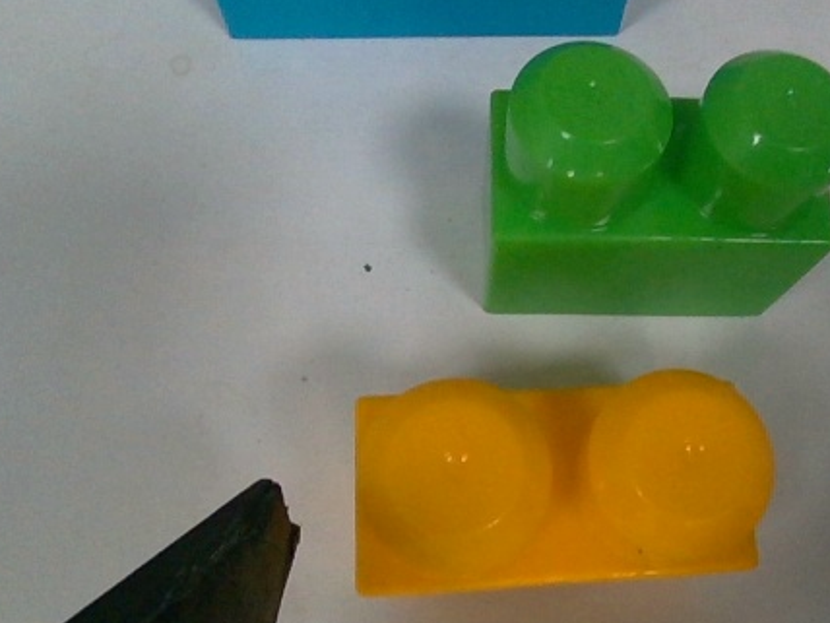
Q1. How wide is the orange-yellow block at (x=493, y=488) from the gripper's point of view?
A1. About 29 millimetres, judging by the image.

